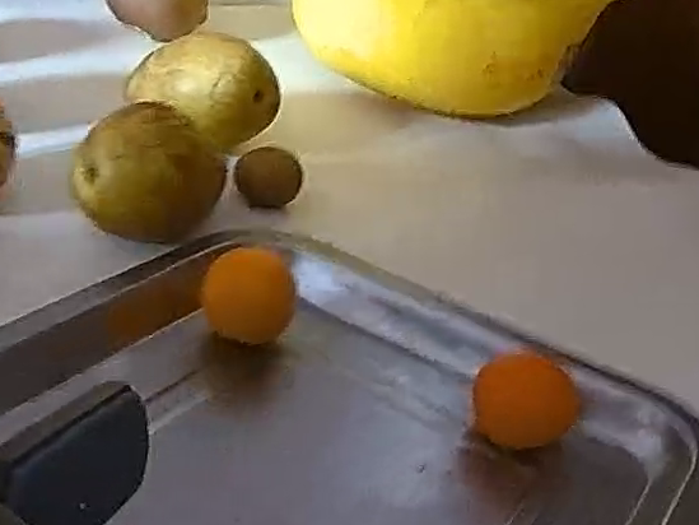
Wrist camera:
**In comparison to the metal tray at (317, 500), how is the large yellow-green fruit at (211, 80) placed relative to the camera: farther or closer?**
farther

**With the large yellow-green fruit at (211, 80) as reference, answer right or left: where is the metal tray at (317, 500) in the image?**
right

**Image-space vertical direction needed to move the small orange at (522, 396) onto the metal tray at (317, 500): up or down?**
down

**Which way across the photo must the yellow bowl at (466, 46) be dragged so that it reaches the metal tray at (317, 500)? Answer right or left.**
left

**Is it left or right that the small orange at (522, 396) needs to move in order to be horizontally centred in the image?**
left

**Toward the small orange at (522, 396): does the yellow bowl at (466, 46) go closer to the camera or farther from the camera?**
closer

